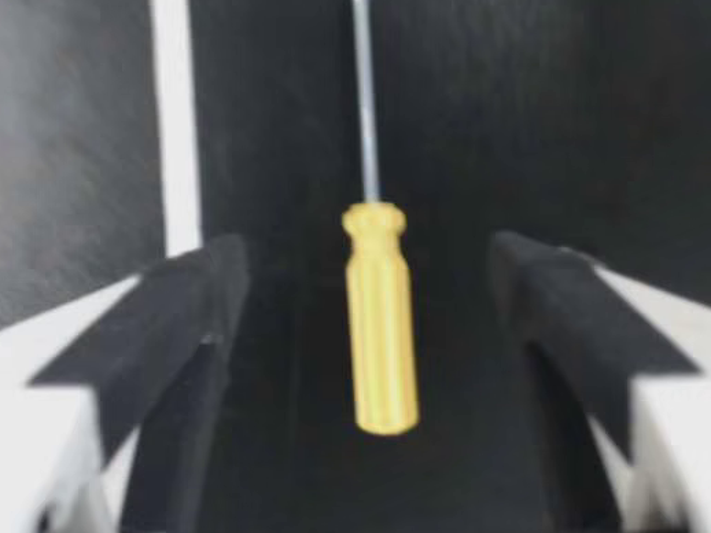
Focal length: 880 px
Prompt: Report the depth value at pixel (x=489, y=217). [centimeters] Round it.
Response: 28

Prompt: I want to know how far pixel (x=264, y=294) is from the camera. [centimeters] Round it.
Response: 27

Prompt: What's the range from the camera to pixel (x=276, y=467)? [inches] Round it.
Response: 11

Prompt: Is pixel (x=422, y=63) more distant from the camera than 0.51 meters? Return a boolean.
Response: False

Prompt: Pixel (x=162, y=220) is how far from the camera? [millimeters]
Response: 271

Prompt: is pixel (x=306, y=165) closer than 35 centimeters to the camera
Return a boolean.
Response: True

